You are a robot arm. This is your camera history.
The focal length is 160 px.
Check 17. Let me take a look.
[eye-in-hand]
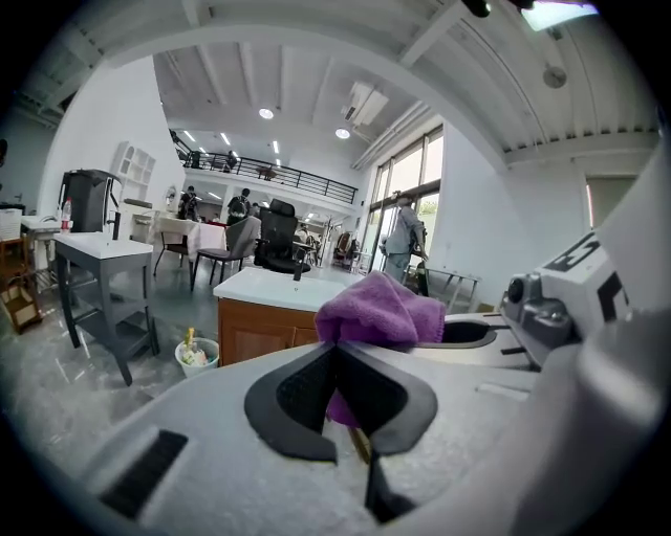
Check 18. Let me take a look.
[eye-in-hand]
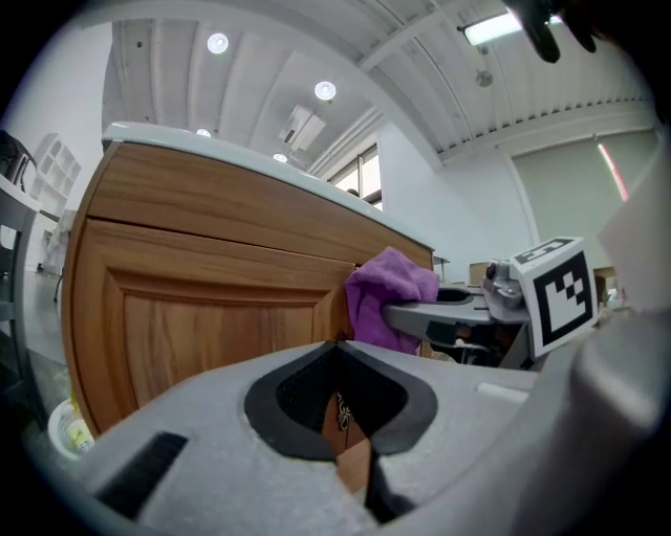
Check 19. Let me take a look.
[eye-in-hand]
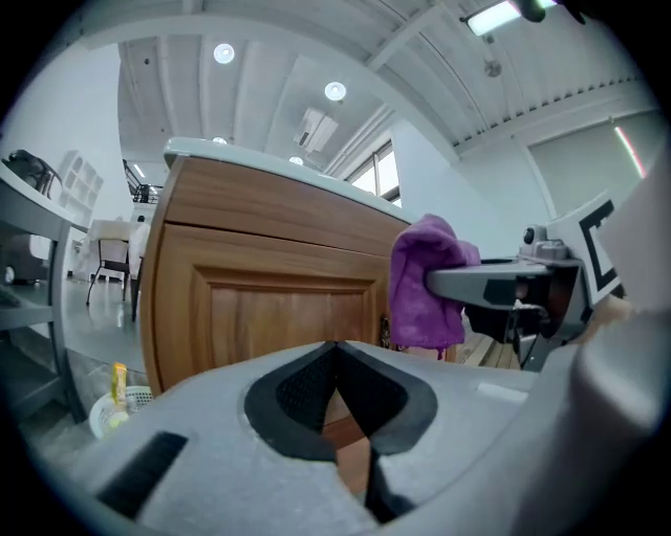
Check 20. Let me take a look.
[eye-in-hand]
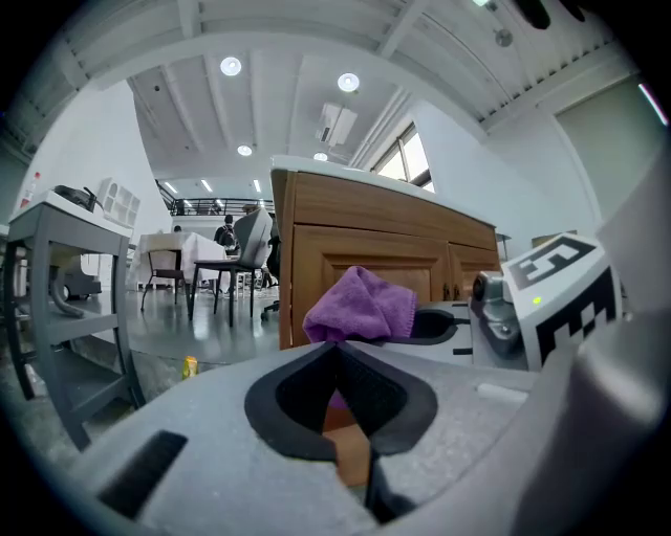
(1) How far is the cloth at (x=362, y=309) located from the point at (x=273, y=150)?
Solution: about 6.85 m
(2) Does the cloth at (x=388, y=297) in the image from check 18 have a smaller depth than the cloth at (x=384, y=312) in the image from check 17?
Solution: no
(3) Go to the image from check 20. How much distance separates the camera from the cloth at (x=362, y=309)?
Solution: about 0.13 m
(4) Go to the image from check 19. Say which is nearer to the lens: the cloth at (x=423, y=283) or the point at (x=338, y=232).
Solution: the cloth at (x=423, y=283)
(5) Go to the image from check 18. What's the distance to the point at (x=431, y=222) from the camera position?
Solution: about 2.30 m
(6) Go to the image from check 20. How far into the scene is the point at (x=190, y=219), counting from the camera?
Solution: about 4.56 m
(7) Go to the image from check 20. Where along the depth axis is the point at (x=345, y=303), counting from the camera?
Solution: about 0.13 m
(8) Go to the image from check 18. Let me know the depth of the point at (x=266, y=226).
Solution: about 0.13 m
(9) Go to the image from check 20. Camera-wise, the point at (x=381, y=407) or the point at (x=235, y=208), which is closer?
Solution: the point at (x=381, y=407)
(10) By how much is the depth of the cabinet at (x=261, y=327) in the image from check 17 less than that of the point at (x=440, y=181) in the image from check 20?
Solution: 1.95 m
